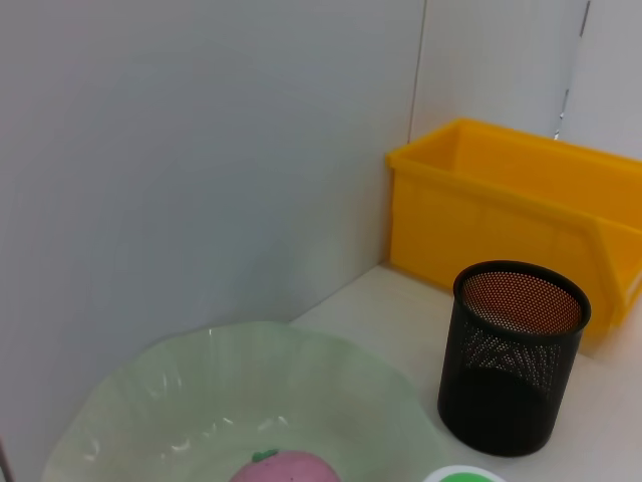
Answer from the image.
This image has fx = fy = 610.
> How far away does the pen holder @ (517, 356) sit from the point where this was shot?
36.6 centimetres.
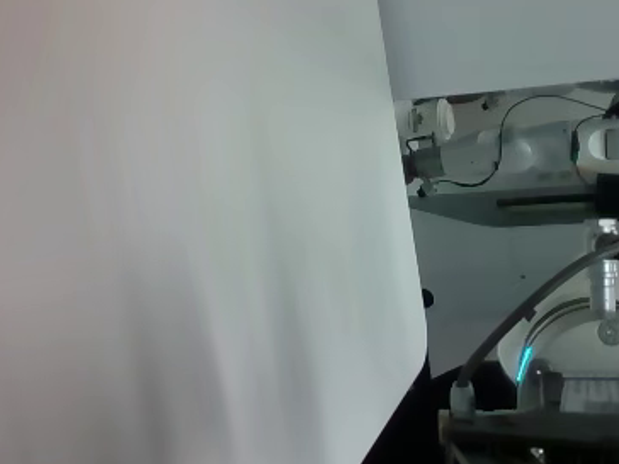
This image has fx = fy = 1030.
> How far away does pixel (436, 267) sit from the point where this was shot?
213.5 centimetres.
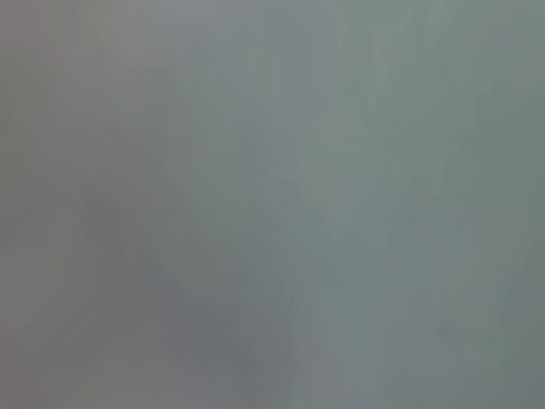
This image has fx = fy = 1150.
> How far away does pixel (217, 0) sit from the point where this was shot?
20.5 centimetres.
